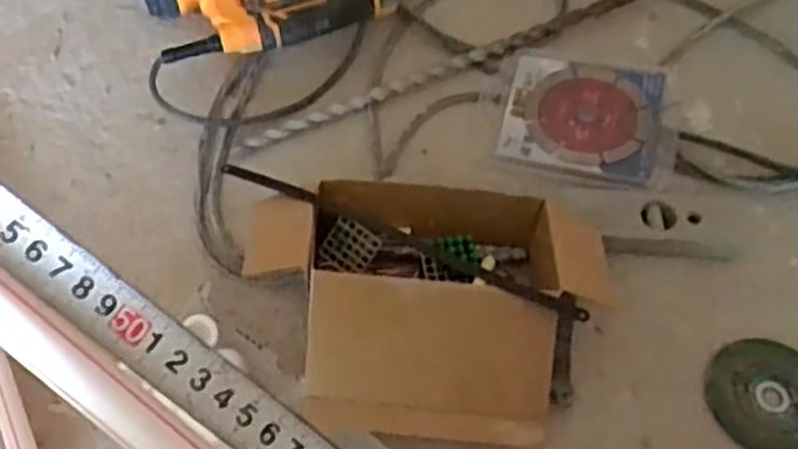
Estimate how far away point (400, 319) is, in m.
0.592
